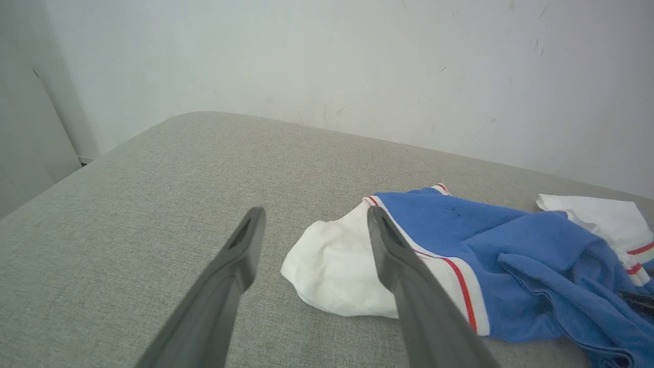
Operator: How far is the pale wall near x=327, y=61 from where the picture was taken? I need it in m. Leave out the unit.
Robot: 0.559
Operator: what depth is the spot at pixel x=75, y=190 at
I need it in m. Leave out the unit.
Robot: 0.271
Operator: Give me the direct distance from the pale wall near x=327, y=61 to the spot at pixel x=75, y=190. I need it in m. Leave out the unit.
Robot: 0.502
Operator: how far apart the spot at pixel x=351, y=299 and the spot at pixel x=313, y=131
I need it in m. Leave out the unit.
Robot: 0.340
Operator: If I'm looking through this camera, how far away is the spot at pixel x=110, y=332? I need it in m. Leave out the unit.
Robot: 0.166
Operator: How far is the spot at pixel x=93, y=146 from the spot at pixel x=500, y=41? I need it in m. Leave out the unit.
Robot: 1.182
